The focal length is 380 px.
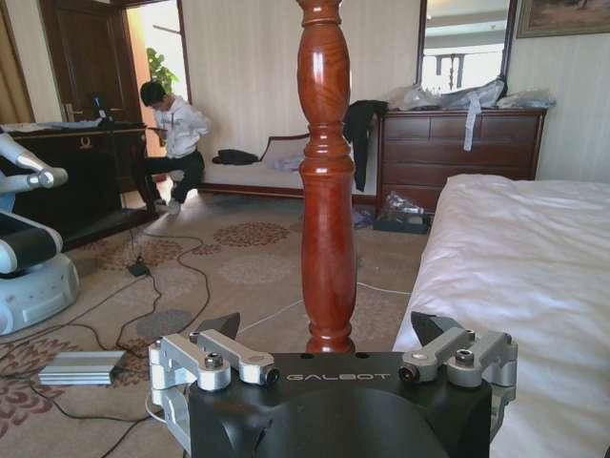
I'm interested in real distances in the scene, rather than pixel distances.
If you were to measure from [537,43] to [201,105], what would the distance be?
317.3 centimetres

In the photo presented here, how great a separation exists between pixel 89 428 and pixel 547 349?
49.88 inches

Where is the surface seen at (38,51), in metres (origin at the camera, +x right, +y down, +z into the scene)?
(-2.646, -1.801, 3.669)

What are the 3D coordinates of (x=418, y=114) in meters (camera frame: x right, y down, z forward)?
(0.864, -0.926, 2.894)

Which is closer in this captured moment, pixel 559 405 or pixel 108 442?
pixel 559 405

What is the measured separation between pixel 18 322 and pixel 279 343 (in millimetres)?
1146

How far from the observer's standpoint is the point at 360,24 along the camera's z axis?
3.289 meters

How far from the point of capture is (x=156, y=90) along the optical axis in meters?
3.234

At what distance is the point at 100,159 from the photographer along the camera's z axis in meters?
2.837

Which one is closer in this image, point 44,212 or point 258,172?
point 44,212

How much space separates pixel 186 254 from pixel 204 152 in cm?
204.7

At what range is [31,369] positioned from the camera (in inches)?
55.38

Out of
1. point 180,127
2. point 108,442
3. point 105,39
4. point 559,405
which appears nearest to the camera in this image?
point 559,405

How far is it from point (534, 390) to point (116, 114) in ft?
15.526

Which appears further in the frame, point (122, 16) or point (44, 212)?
point (122, 16)

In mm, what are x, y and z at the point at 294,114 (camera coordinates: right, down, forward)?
(-130, -1187, 3752)

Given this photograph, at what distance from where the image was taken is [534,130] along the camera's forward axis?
2645mm

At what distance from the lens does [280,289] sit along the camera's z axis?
79.54 inches

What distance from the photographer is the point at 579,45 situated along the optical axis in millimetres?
2797

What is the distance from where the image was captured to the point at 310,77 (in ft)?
1.753

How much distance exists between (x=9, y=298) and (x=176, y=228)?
5.013ft

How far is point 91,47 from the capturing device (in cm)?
390.6

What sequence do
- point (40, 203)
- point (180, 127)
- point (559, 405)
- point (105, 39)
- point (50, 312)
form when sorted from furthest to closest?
point (105, 39)
point (180, 127)
point (40, 203)
point (50, 312)
point (559, 405)
